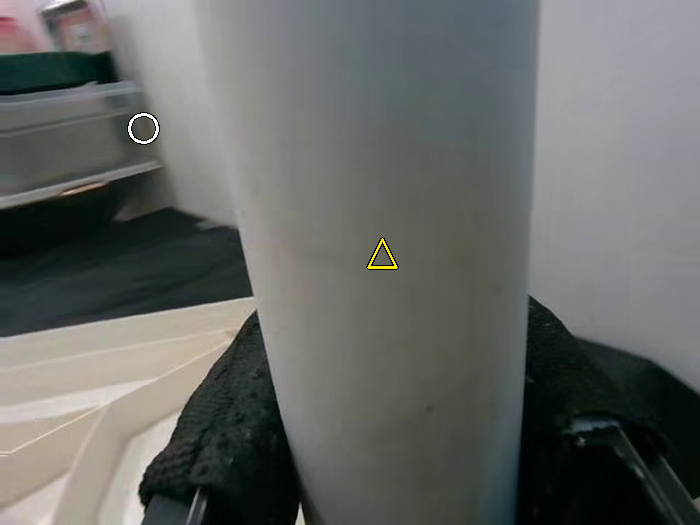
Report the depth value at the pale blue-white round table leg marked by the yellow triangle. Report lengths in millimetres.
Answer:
52 mm
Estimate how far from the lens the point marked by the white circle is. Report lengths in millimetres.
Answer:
931 mm
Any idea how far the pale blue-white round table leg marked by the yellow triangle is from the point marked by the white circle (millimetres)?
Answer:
1023 mm
